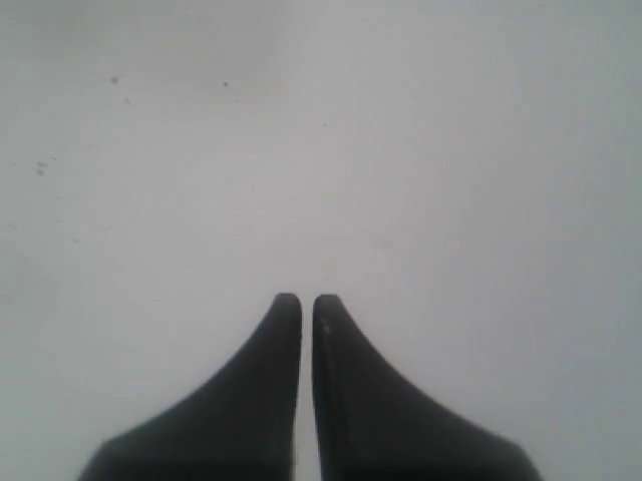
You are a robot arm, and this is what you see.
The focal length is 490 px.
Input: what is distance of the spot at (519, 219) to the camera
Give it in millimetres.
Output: Its depth is about 517 millimetres.
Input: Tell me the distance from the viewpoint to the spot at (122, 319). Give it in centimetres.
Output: It's about 58.6 centimetres away.
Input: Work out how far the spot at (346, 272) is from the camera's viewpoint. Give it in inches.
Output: Looks like 21.5 inches.
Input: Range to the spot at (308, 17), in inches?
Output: 19.3 inches or so.
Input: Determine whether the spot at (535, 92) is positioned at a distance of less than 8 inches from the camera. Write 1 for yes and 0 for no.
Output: 0
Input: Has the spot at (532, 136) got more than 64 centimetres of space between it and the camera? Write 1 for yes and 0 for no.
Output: 0
